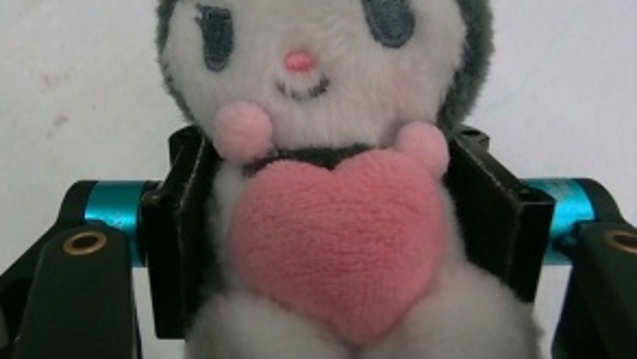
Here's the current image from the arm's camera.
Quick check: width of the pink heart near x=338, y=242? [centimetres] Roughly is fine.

My estimate is 3 centimetres.

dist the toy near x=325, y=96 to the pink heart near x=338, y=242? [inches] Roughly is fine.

About 1 inch.

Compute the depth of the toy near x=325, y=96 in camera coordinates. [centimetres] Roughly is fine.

The toy near x=325, y=96 sits about 8 centimetres away.

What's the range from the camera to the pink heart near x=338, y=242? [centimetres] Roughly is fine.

That's 7 centimetres.

